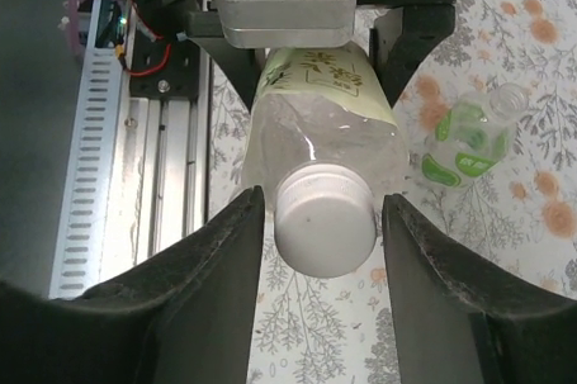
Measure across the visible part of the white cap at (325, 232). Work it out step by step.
True span: about 3.4 cm
Endpoints: (325, 164), (325, 278)
Span in the image = 278 - 164 = 114 px
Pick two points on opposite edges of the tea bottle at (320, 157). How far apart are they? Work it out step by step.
True span: about 5.9 cm
Endpoints: (246, 145), (402, 172)
Span in the image = sqrt((402 - 246)^2 + (172 - 145)^2) = 158 px
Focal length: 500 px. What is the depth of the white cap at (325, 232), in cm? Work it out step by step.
Distance from the camera = focal length * true span / span in the image = 500 * 3.4 / 114 = 14.9 cm
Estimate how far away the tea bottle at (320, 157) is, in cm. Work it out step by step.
Distance from the camera = focal length * true span / span in the image = 500 * 5.9 / 158 = 18.7 cm
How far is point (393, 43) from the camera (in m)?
0.223
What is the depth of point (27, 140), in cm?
48.3
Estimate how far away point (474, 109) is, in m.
0.432
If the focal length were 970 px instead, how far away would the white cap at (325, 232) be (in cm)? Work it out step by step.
Distance from the camera = focal length * true span / span in the image = 970 * 3.4 / 114 = 28.9 cm
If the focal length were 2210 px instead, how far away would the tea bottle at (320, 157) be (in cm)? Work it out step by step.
Distance from the camera = focal length * true span / span in the image = 2210 * 5.9 / 158 = 82.5 cm
